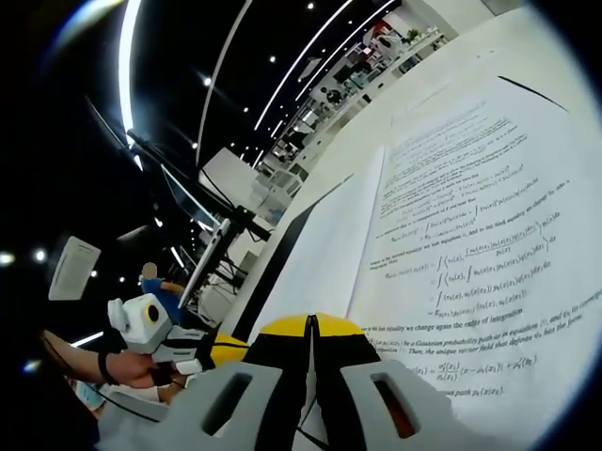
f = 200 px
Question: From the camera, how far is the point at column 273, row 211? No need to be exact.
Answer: 4263 millimetres

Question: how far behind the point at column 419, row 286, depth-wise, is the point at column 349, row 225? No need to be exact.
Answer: 118 millimetres

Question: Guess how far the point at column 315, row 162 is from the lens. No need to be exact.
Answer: 2728 millimetres

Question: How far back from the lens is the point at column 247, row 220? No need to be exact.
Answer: 627 millimetres

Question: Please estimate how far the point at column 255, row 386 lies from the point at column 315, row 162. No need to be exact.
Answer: 2871 millimetres

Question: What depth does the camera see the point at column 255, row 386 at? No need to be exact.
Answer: 47 millimetres

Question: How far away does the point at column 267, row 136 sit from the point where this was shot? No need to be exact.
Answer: 5240 millimetres

